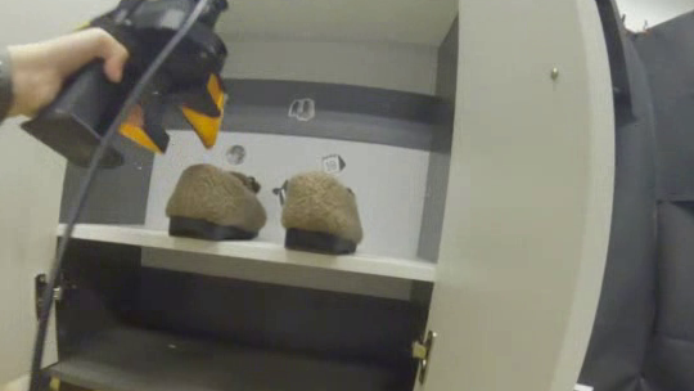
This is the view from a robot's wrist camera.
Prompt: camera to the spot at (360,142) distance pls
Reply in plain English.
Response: The distance from the camera to the spot at (360,142) comes out to 69.6 cm.

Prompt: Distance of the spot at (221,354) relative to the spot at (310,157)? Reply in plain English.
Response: From the spot at (310,157) to the spot at (221,354) it is 38.6 cm.

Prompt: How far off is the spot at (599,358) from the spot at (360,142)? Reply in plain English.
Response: The Euclidean distance from the spot at (360,142) to the spot at (599,358) measures 90.5 cm.

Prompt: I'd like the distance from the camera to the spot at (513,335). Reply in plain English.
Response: The camera sees the spot at (513,335) at a depth of 20.1 cm.

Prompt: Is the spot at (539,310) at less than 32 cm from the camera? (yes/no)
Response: yes

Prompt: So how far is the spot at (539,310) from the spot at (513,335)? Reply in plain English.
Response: A string stretched from the spot at (539,310) to the spot at (513,335) would measure 3.0 cm.

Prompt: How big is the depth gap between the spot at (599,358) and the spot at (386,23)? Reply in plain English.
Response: Taking the spot at (386,23) as the reference, the spot at (599,358) is farther away by 24.5 cm.

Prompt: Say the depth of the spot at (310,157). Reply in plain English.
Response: The spot at (310,157) is at a depth of 69.5 cm.

